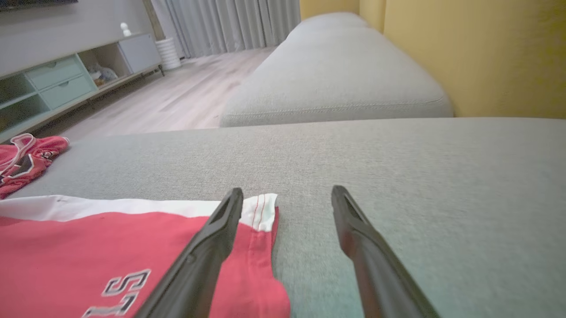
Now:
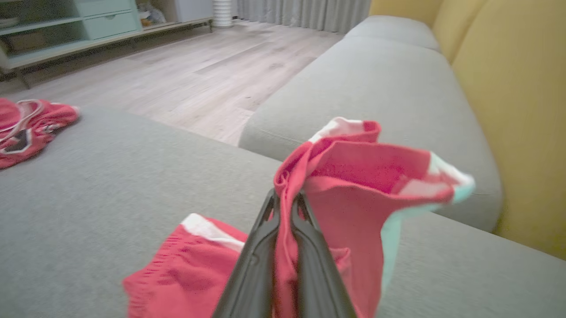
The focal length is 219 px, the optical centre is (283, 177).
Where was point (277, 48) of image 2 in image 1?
[230, 71]
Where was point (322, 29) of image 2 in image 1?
[265, 45]
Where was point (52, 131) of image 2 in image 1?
[48, 157]
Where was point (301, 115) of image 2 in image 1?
[265, 93]
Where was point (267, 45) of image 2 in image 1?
[220, 71]
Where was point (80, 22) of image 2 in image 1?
[36, 96]
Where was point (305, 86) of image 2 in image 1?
[262, 75]
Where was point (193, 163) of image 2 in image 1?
[184, 138]
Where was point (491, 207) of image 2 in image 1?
[442, 110]
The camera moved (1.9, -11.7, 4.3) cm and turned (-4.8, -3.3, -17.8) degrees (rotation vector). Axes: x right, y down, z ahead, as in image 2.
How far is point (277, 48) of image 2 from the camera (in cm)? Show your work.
In image 1: (230, 71)
Lens distortion: small
With the camera's turn undone = (230, 71) rotated by (4.8, 3.3, 17.8) degrees = (280, 39)
Parallax in y = 39 − 48 = -9 px, too small to triangulate
Depth by eye ≈ 223.4 cm
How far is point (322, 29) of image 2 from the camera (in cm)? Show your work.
In image 1: (265, 45)
Lens distortion: small
With the camera's turn undone = (265, 45) rotated by (4.8, 3.3, 17.8) degrees = (323, 21)
Parallax in y = 21 − 29 = -8 px, too small to triangulate
Depth by eye ≈ 307.6 cm
